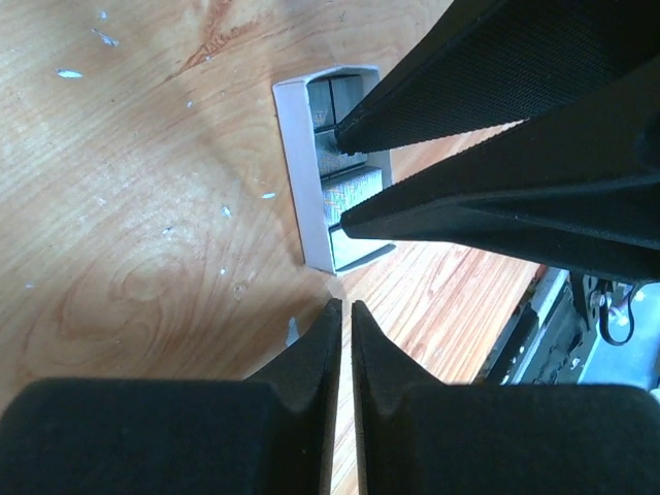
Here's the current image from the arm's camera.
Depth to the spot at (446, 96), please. around 10.6 cm
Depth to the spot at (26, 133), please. around 8.7 cm
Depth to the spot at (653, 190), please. around 8.5 cm
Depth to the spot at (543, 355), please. around 30.3 cm
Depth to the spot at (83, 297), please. around 9.8 cm
